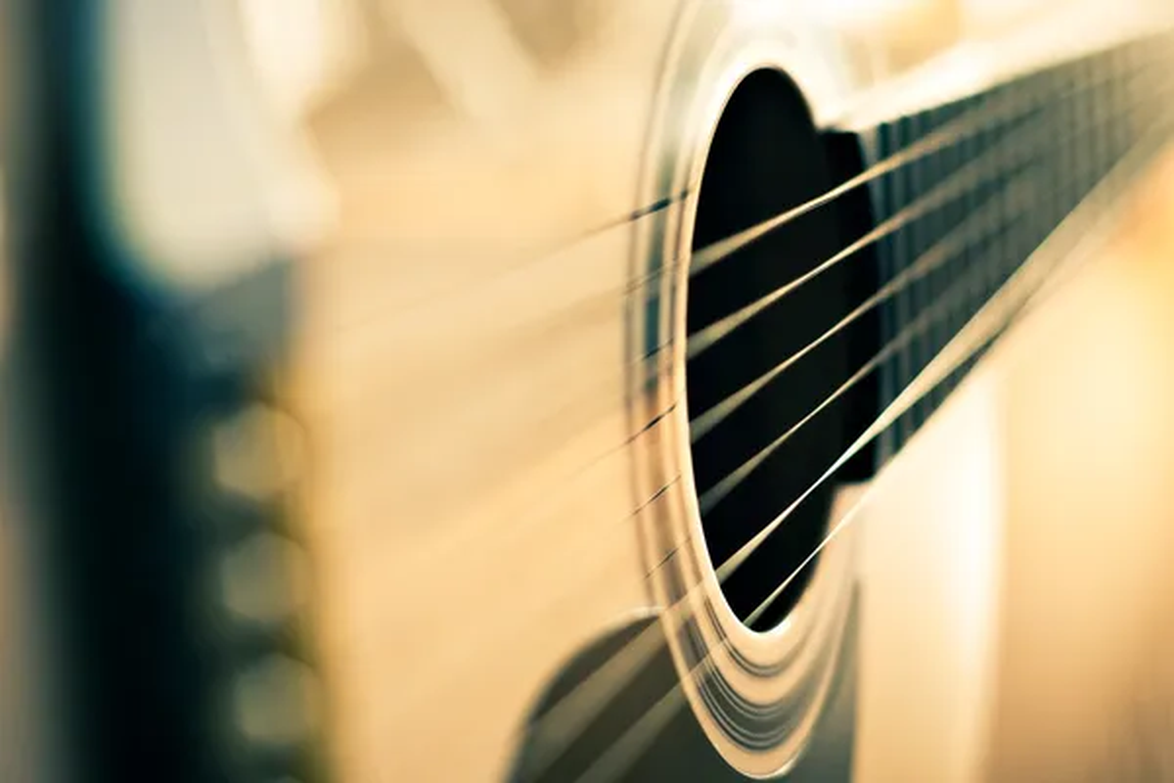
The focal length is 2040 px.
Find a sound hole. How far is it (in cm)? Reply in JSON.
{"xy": [722, 368], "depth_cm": 36.0}
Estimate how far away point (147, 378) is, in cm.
22.1
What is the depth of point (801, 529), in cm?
37.1
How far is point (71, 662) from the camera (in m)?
0.219
